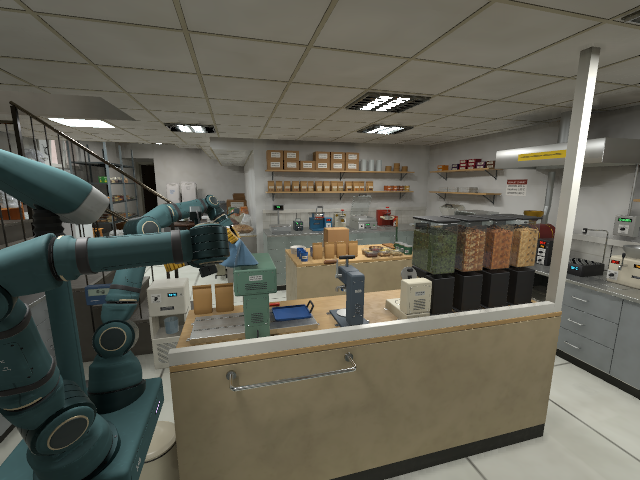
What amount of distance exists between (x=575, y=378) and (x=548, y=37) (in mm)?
2690

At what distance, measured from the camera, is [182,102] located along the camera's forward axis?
2.722 meters

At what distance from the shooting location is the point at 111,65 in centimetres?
187.3

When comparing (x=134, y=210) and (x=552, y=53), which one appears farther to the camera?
(x=134, y=210)

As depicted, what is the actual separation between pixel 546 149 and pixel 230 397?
3.426 meters

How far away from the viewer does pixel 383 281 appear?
325.7cm

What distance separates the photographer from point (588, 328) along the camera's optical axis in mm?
2653

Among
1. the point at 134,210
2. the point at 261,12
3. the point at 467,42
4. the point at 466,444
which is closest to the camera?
the point at 261,12

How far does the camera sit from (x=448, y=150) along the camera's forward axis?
17.183 ft

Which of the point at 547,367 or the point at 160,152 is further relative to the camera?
the point at 160,152

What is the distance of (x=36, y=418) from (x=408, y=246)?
313.2cm

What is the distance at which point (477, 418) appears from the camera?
184.6 cm

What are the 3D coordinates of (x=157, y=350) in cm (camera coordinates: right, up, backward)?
(-144.2, -98.1, -273.1)

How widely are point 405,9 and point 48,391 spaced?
165.8cm

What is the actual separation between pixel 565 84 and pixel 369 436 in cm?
270.0

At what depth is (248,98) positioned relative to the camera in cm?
259.1

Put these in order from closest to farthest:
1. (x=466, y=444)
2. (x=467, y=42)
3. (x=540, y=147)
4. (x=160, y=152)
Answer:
1. (x=467, y=42)
2. (x=466, y=444)
3. (x=540, y=147)
4. (x=160, y=152)

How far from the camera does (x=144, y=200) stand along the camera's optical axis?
1044.5 cm

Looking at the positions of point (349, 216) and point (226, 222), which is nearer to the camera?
point (226, 222)

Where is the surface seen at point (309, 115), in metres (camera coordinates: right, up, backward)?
(-0.110, 1.307, -3.230)

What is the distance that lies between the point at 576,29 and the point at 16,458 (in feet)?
8.333

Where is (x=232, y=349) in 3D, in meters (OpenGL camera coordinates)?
(-0.388, -0.486, -1.365)

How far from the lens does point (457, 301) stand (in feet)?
6.144
